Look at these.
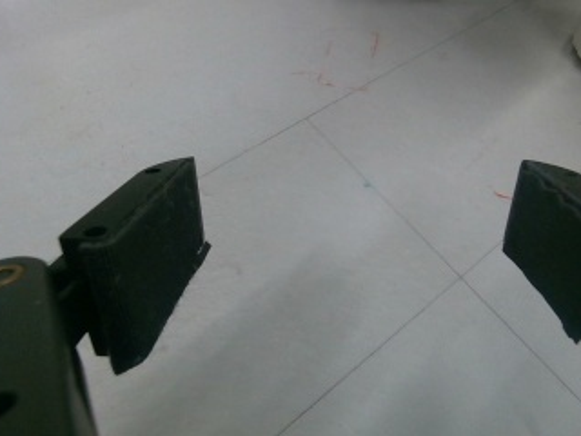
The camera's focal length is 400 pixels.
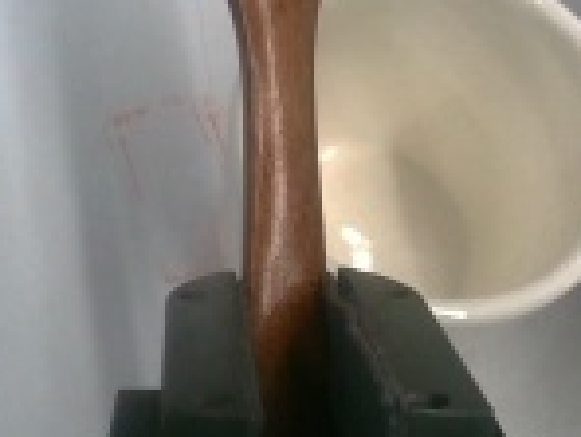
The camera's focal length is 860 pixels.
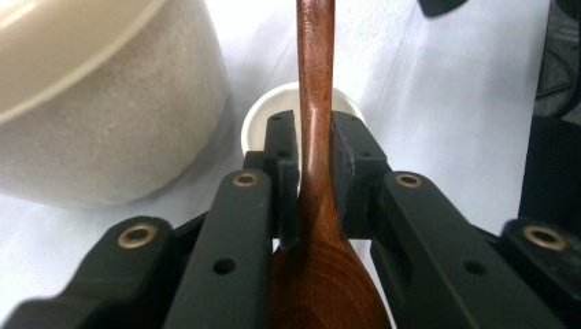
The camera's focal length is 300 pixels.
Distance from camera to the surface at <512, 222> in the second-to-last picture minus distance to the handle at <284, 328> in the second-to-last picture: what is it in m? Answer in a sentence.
The camera's distance to the surface at <512, 222> in the second-to-last picture is greater than its distance to the handle at <284, 328> in the second-to-last picture by 0.079 m.
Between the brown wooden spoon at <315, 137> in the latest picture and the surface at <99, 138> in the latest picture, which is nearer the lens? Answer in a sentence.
The nearer to the camera, of the surface at <99, 138> in the latest picture and the brown wooden spoon at <315, 137> in the latest picture, is the brown wooden spoon at <315, 137> in the latest picture.
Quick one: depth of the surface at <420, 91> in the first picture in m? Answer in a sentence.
The surface at <420, 91> in the first picture appears at a camera distance of 0.181 m.
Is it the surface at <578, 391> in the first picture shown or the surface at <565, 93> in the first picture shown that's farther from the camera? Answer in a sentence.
Out of the surface at <578, 391> in the first picture shown and the surface at <565, 93> in the first picture shown, the one further from the camera is the surface at <565, 93> in the first picture shown.
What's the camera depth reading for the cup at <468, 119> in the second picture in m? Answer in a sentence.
The cup at <468, 119> in the second picture sits 0.177 m from the camera.
